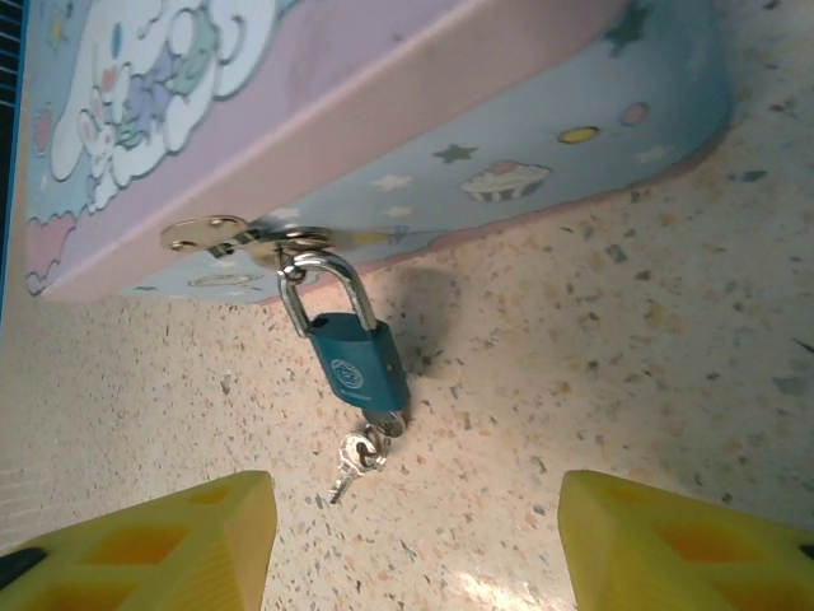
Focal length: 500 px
Q: To aim straight at the tin seen at (382, 115), how far up or down in the gripper's frame should the gripper travel, in mm? Format: JSON Use signs: + is up.
A: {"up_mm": 66}
Q: How far do I need to slide sideways to line up with the tin seen at (382, 115), in mm? Format: JSON Positive means right.
A: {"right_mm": -5}
